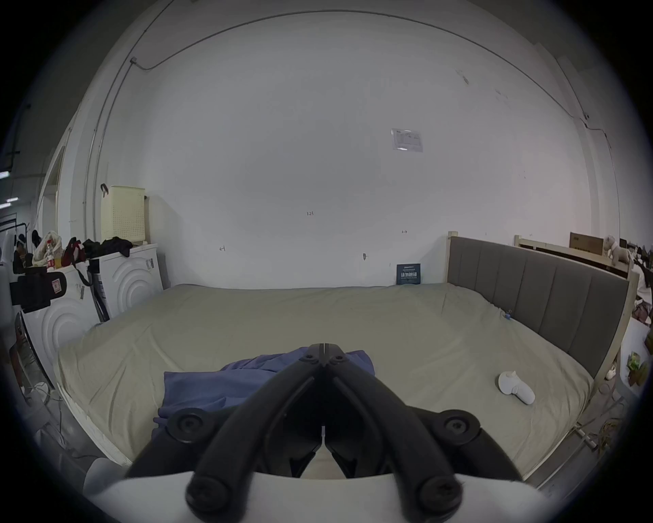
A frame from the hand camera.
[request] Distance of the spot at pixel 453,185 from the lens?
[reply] Its depth is about 1.112 m.
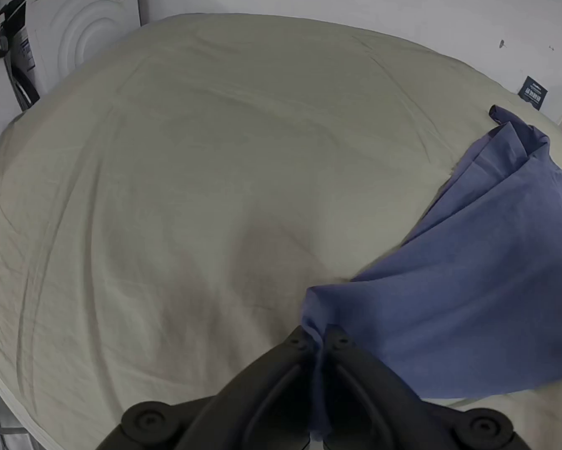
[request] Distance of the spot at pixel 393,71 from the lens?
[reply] Its depth is about 0.338 m.
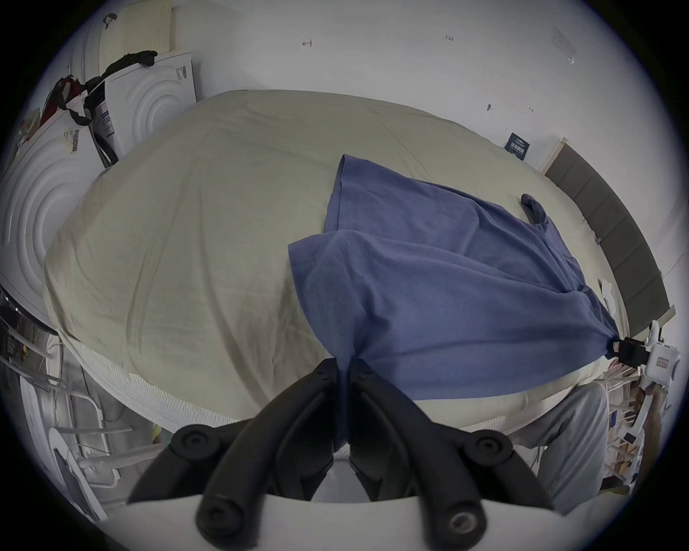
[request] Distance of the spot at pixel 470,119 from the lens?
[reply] Its depth is about 0.746 m.
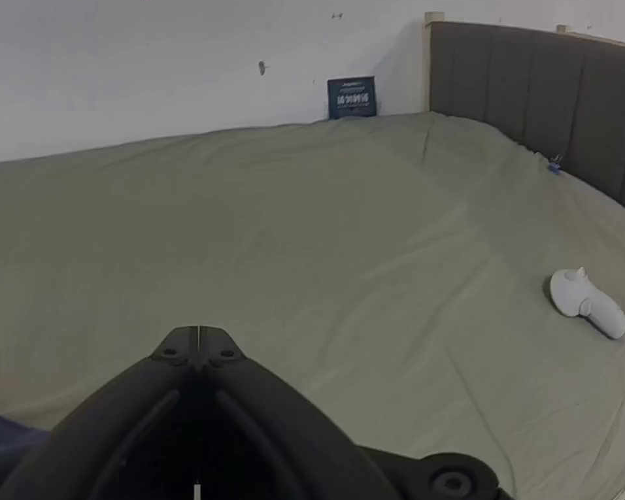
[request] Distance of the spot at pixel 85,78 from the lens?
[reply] Its depth is about 0.914 m.
